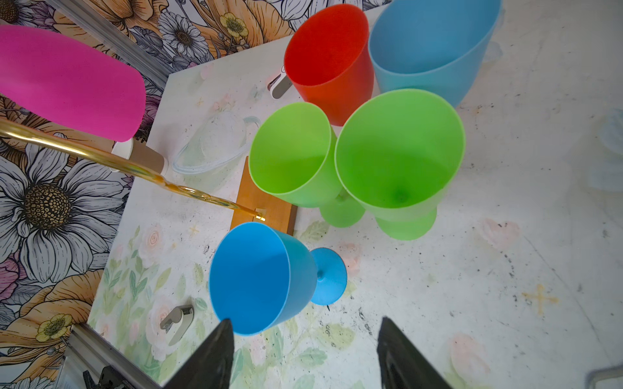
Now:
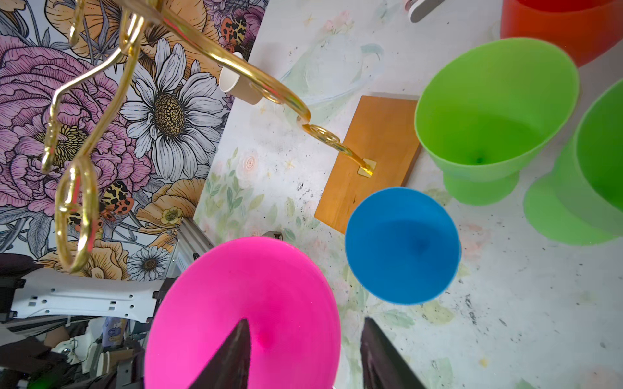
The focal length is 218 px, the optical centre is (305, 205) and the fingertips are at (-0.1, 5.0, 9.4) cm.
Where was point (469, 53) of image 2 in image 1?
[274, 114]
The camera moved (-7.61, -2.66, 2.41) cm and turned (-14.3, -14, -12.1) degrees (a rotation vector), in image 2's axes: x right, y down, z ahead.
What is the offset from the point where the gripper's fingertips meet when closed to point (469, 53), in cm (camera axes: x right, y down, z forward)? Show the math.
Same point in image 1: (274, 114)
Lens distortion: small
With the camera's turn undone = (274, 114) rotated by (14.3, 14, 12.1) degrees = (356, 41)
Parallax in x = 356 - 469 = -113 px
Pixels from centre = 356 - 305 = 51 px
Depth = (focal length * move right - pixels from centre * move ahead) / parallax = (218 * (-7.61) - 51 * 2.41) / (-113) = (-1658.98 - 122.91) / (-113) = -1781.89 / (-113) = 15.8 cm
Right of the camera: about 11.9 cm
Down from the camera: about -10.4 cm
From the fingertips = (right, down, depth) - fingertips = (11.9, -10.4, 15.8) - (-0.1, 5.0, 9.4) = (12.0, -15.4, 6.4) cm
Between the fingers? no
